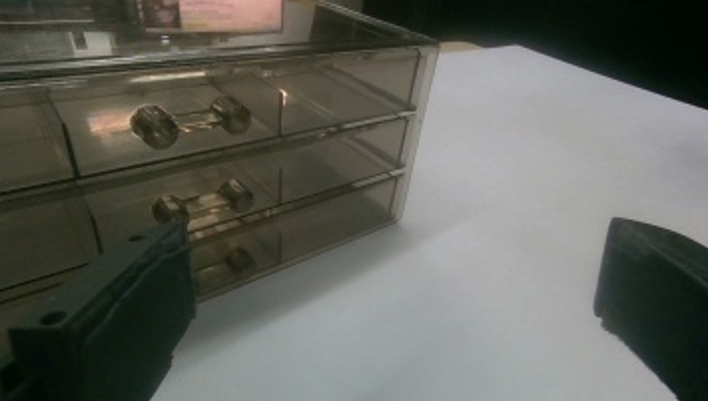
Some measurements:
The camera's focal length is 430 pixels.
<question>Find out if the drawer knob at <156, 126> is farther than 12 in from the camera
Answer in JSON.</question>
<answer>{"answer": false}</answer>
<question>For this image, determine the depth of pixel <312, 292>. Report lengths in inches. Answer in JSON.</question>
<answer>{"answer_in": 7.9}</answer>
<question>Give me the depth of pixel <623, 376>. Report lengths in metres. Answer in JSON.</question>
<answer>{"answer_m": 0.185}</answer>
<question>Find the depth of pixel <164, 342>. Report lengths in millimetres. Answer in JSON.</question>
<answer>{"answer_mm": 75}</answer>
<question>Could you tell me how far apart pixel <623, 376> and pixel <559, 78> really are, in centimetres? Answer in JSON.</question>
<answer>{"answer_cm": 45.1}</answer>
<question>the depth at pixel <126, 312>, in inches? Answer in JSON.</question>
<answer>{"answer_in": 2.5}</answer>
